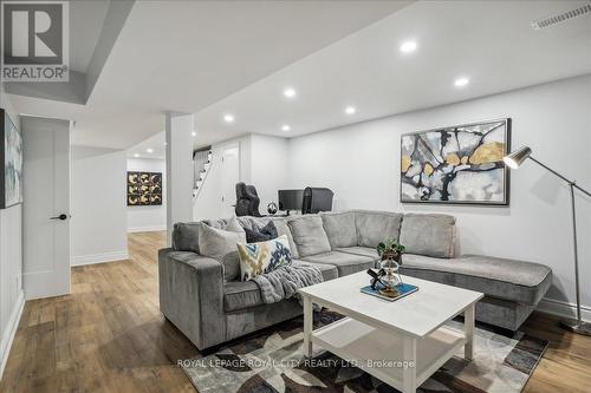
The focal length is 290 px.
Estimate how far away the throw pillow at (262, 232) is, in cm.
281.4
